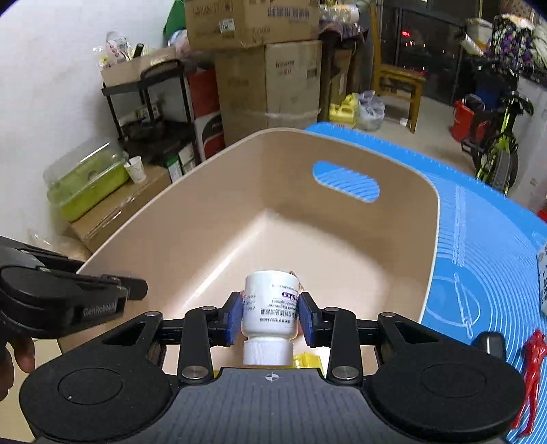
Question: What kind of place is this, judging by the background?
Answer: It is a cluttered indoor room with cardboard boxes and a bicycle in the background.

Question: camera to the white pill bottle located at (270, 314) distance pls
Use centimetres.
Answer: 12.0

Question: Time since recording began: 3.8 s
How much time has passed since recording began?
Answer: 3.8 seconds have passed since recording began.

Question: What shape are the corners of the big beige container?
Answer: Rounded

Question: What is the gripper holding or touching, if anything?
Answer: A small white bottle

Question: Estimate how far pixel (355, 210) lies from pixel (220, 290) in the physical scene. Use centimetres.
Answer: 18.0

